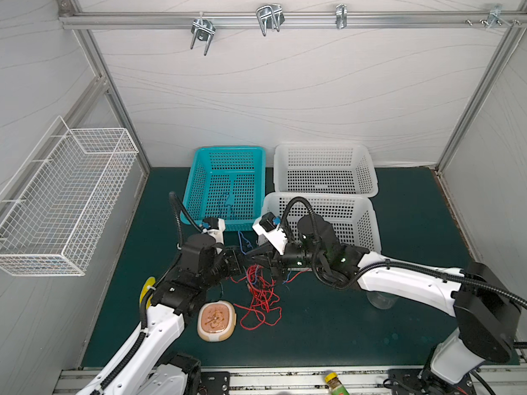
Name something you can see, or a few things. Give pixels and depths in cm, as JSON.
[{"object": "small metal clip", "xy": [341, 18], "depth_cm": 80.2}, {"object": "metal cross rail", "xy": [66, 20], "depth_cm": 78.9}, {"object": "blue cable in basket", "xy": [235, 201], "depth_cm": 113.4}, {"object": "white basket", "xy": [343, 169], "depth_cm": 123.3}, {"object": "metal u-bolt hook", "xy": [203, 28], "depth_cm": 83.4}, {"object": "metal double hook", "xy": [271, 14], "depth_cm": 77.5}]
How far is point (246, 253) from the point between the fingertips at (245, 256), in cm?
1.3
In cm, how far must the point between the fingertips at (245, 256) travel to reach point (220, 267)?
7.1
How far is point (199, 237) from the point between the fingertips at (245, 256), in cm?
14.3
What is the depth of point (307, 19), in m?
0.80
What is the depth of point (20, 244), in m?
0.63
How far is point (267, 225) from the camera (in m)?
0.66
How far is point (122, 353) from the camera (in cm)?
46.7
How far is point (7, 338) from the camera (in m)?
0.62
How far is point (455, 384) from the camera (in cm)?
62.5
